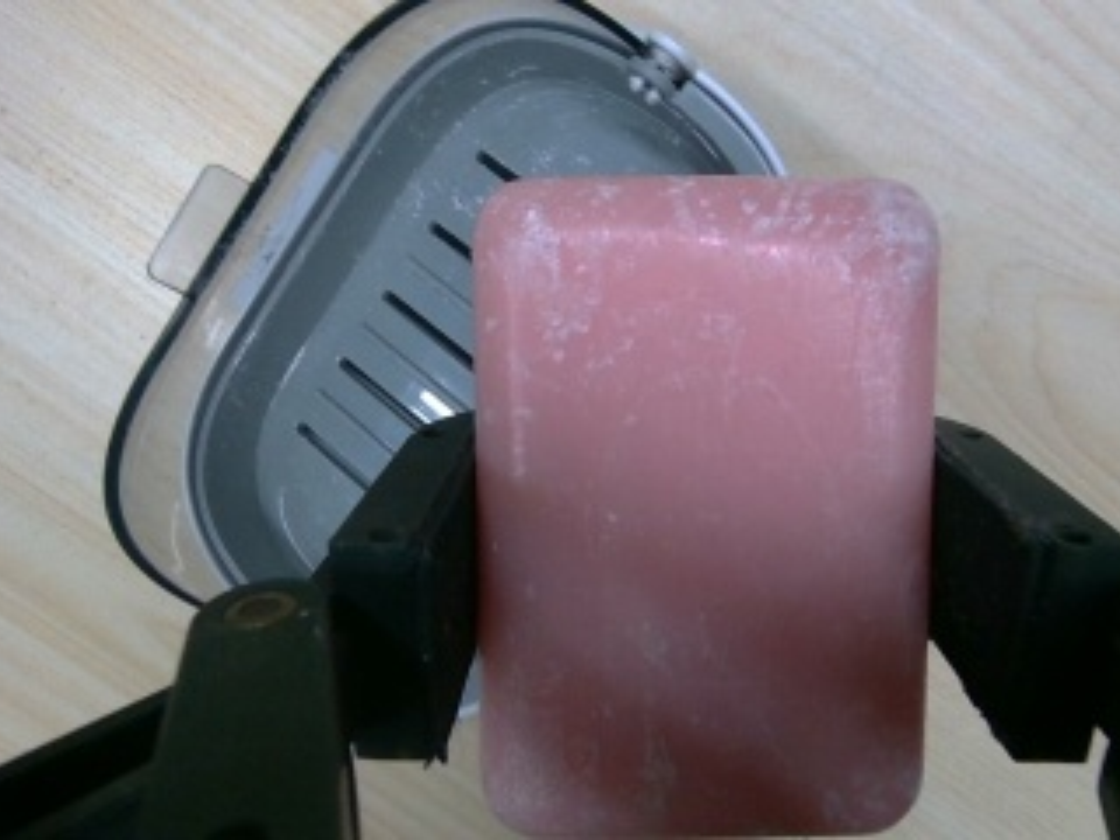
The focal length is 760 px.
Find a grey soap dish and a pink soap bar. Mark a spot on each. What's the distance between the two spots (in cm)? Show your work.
Grey soap dish: pixel (477, 96), depth ~ 14.3 cm
Pink soap bar: pixel (705, 306), depth ~ 7.9 cm
Difference in the image plane ~ 6.1 cm
Depth difference = 14.3 - 7.9 = 6.4 cm
Distance = sqrt(difference in the image plane**2 + depth difference**2) = sqrt(6.1**2 + 6.4**2) = 8.8 cm
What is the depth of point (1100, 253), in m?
0.173
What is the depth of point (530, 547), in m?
0.083
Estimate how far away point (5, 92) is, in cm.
16.9
